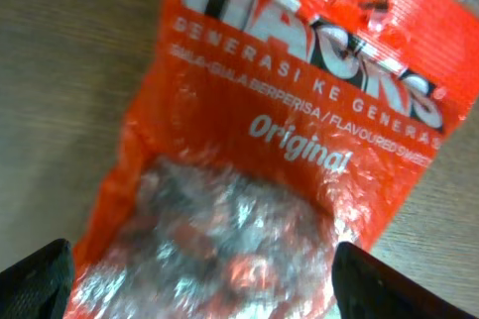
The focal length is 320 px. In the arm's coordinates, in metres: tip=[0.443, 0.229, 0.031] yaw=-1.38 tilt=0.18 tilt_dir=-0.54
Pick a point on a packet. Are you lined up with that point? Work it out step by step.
Packet: pixel (328, 60)
Going straight down, the gripper lands at: (190, 201)
Gap right in the picture ~ 0.046 m
Gap up in the picture ~ 0.054 m
Picture right, in the arm's axes = (cos(yaw), sin(yaw)) = (cos(-1.38), sin(-1.38)) = (0.190, -0.982)
Picture up, in the arm's axes = (-sin(yaw), cos(yaw)) = (0.982, 0.190)
Move = gap right * picture right + gap up * picture up = 0.046 * (0.190, -0.982) + 0.054 * (0.982, 0.190) = (0.062, -0.035) m
Goal = tip + move = (0.443, 0.229) + (0.062, -0.035) = (0.505, 0.194) m
Length of the move = sqrt(0.062**2 + (-0.035)**2) = 0.071 m
Lined up (within 0.02 m)? 0.071 >= 0.02, so no
